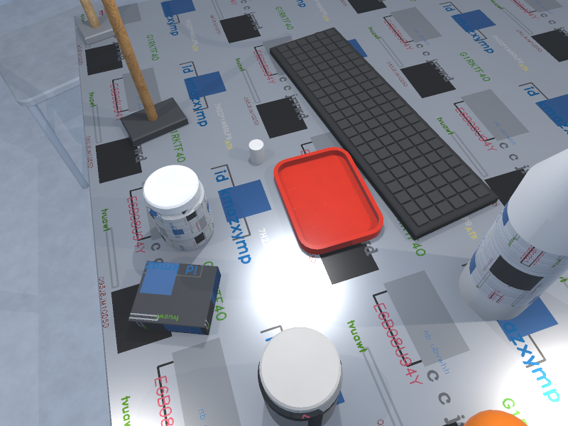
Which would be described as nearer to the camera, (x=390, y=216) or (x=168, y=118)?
(x=390, y=216)

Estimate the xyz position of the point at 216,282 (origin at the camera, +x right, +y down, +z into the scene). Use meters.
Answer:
(-0.079, 0.082, 0.512)

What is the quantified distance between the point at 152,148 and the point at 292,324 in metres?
0.348

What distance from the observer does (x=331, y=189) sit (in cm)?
60.0

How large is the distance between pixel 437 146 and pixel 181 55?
18.66 inches

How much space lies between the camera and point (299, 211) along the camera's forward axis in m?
0.581

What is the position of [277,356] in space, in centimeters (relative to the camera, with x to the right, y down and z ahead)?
(-0.6, 12.2, 37.0)

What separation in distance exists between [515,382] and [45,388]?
1348mm

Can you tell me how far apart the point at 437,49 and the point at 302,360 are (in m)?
0.628

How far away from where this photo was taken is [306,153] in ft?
2.048

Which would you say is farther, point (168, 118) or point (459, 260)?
point (168, 118)

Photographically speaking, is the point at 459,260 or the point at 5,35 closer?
the point at 459,260

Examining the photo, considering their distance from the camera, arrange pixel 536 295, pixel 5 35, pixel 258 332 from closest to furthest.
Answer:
1. pixel 536 295
2. pixel 258 332
3. pixel 5 35

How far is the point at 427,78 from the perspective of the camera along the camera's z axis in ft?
2.381

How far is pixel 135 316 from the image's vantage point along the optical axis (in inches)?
19.04

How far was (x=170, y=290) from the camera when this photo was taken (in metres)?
0.499

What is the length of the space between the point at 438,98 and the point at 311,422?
532 millimetres

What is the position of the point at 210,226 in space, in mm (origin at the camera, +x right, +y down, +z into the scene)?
(-93, 17, 553)

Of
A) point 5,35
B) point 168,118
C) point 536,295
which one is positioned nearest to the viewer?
point 536,295

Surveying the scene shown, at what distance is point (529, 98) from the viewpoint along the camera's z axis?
690mm

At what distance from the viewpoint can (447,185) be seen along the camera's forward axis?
0.578 meters

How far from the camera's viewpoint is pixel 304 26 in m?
0.822

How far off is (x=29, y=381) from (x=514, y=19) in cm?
158.0
